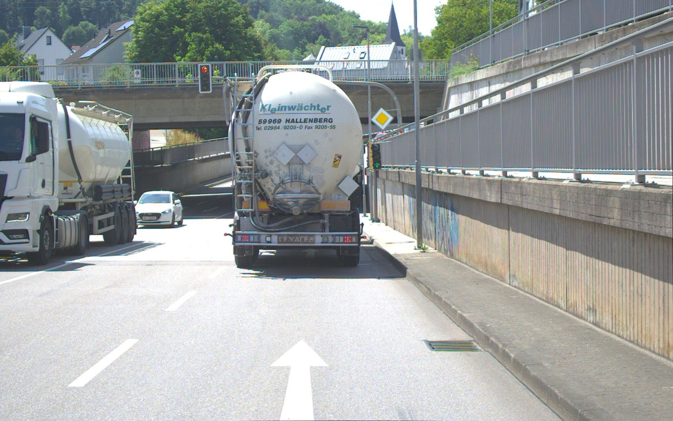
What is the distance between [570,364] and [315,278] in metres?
11.8

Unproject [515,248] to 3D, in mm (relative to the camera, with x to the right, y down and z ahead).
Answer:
(2597, 595, 17200)

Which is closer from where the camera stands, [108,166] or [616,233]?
[616,233]

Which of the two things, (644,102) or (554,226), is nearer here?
(644,102)

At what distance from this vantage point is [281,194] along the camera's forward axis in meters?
21.9

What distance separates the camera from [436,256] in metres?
24.7

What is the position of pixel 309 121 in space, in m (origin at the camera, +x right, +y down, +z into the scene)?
(-0.45, -1.50, 21.57)

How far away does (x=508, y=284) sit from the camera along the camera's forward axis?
56.8 feet

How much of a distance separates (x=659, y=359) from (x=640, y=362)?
17 centimetres

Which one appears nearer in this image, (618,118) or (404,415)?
(404,415)

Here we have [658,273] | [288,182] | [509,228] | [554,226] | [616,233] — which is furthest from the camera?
[288,182]

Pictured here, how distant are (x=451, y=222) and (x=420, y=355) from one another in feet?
47.9

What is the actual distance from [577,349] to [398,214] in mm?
35103

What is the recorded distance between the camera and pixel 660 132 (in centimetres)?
986

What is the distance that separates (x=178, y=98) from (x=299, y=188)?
41876 mm

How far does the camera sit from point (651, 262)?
10014mm

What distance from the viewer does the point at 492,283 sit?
17559 millimetres

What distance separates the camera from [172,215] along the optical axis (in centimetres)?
4874

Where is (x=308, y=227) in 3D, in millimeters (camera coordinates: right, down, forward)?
(-469, 386, 21666)

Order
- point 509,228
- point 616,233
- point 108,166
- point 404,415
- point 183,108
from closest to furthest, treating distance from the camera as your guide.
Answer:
point 404,415 → point 616,233 → point 509,228 → point 108,166 → point 183,108

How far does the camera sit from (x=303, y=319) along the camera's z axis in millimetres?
14486

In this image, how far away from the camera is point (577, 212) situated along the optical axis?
12.4 metres

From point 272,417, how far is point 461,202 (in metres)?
16.1
